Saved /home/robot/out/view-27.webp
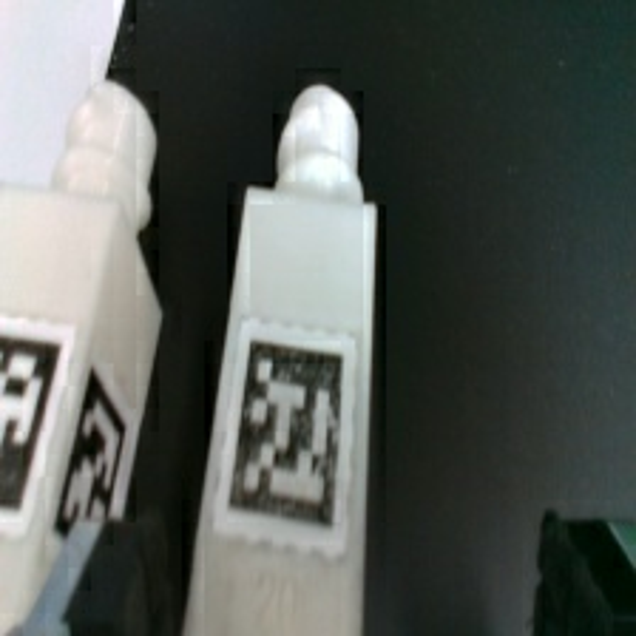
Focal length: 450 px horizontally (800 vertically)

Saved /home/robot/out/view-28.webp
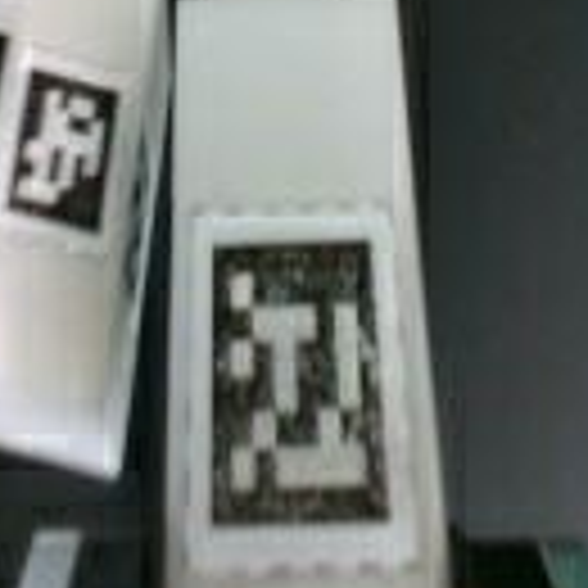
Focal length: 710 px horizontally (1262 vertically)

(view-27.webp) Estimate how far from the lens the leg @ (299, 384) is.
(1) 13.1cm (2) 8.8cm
(2) 8.8cm
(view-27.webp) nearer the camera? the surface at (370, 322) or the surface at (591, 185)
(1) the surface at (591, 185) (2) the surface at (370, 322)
(2) the surface at (370, 322)
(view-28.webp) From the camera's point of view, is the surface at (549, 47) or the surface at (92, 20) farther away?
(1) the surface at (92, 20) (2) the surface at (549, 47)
(2) the surface at (549, 47)
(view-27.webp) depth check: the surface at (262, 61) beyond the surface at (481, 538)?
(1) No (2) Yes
(2) Yes
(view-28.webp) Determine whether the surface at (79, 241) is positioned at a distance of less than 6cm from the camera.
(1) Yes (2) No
(2) No
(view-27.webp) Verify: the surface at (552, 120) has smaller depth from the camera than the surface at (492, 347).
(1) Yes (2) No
(2) No
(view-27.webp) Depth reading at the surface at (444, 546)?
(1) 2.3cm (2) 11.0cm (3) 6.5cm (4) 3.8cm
(2) 11.0cm
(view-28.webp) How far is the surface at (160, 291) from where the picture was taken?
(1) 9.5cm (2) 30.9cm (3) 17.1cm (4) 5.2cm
(3) 17.1cm
